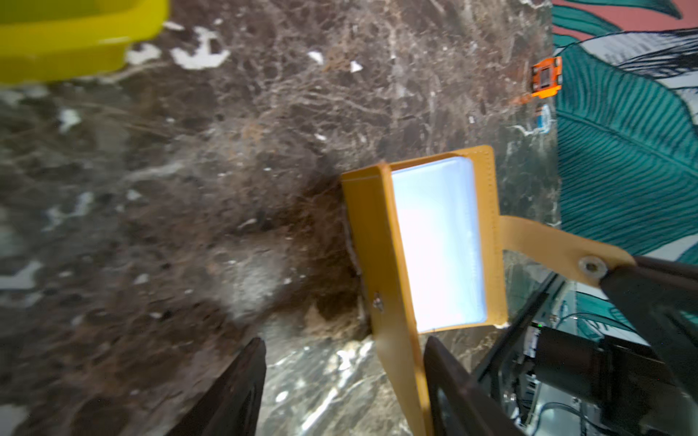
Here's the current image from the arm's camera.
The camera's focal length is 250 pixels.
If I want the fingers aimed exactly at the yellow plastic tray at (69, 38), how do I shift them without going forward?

left 0.055 metres, up 0.095 metres

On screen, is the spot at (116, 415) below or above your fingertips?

below

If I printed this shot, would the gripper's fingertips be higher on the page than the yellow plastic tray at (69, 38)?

no

